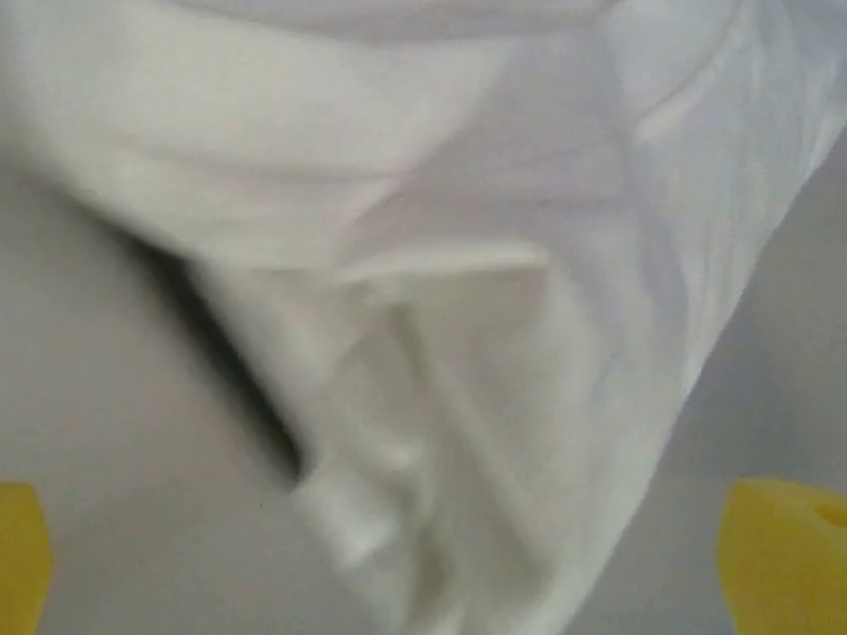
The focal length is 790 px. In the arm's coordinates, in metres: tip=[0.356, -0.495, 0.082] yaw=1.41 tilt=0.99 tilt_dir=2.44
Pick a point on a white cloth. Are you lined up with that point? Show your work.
White cloth: pixel (477, 91)
Where the gripper would land if it went straight down: (201, 522)
Gap right in the picture ≈ 0.022 m
Gap up in the picture ≈ 0.067 m
Picture right, in the arm's axes = (cos(yaw), sin(yaw)) = (cos(1.41), sin(1.41)) = (0.160, 0.987)
Picture up, in the arm's axes = (-sin(yaw), cos(yaw)) = (-0.987, 0.160)
Move = gap right * picture right + gap up * picture up = 0.022 * (0.160, 0.987) + 0.067 * (-0.987, 0.160) = (-0.063, 0.032) m
New position = tip + move = (0.356, -0.495) + (-0.063, 0.032) = (0.293, -0.463) m
Length of the move = sqrt((-0.063)^2 + 0.032^2) = 0.071 m
Lined up (within 0.02 m)? 0.071 >= 0.02, so no
